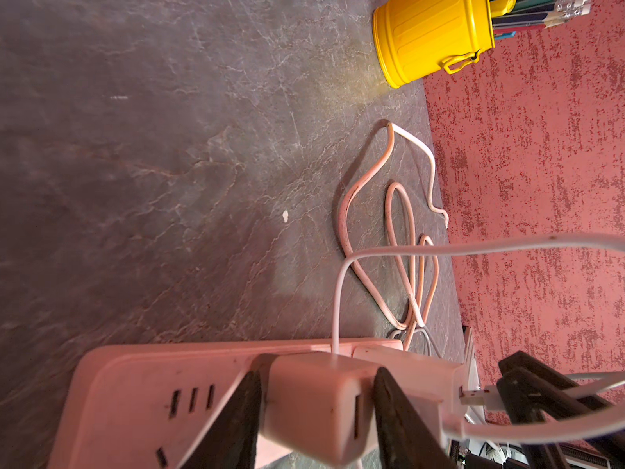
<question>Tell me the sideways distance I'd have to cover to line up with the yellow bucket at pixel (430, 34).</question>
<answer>Best guess: 0.126 m right.</answer>
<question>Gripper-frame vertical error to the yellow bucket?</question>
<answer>The yellow bucket is 0.139 m up.</answer>
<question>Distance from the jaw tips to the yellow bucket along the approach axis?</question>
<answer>Still 0.288 m.</answer>
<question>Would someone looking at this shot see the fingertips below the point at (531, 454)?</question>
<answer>No.</answer>
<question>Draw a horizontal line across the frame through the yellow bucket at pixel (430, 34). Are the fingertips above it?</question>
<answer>No.</answer>
